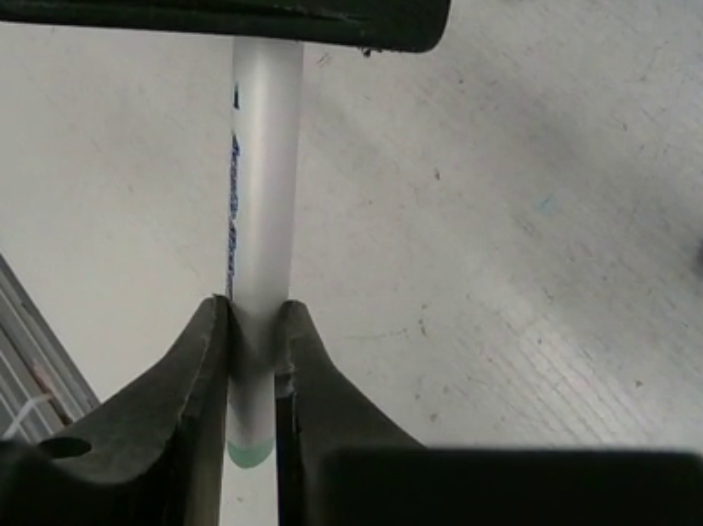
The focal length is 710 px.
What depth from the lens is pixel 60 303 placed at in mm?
363

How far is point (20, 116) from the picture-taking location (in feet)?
1.212

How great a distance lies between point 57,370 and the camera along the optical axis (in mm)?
370

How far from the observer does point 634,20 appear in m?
0.231

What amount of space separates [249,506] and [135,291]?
114 mm

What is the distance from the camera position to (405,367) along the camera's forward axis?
27.4cm

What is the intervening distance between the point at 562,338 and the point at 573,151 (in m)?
0.063

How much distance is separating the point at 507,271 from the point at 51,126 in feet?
0.809

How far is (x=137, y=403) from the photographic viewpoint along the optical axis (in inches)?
3.53

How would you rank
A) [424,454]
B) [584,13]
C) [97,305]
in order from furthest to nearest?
[97,305] → [584,13] → [424,454]

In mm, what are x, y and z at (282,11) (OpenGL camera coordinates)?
(-11, 39, -109)

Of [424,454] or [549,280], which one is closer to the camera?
[424,454]

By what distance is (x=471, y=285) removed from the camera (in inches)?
10.27

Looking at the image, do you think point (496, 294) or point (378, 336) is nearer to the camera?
point (496, 294)

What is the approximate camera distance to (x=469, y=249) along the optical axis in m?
0.260

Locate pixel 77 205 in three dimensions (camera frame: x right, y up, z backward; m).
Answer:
(-0.141, 0.029, -0.353)

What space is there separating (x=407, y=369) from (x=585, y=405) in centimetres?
6.4

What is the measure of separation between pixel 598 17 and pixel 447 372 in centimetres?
13.2

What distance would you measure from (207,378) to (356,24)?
2.34 inches

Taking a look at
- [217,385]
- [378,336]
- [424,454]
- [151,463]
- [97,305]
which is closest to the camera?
[424,454]

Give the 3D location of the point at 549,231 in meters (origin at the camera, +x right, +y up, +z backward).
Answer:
(0.067, 0.011, -0.247)

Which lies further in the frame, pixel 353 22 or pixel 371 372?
pixel 371 372

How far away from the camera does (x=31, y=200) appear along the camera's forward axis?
1.211 ft
